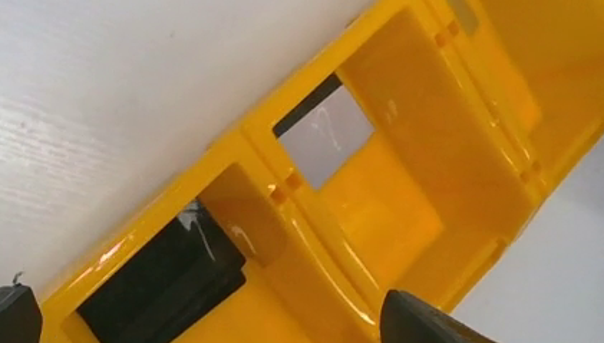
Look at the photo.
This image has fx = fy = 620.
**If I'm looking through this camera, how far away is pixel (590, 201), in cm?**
49.1 cm

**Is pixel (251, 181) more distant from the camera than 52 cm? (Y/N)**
N

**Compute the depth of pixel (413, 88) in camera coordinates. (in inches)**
13.9 in

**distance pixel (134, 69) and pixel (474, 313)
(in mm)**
274 mm

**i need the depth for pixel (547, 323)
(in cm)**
46.4 cm

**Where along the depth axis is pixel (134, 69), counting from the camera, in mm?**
324 mm

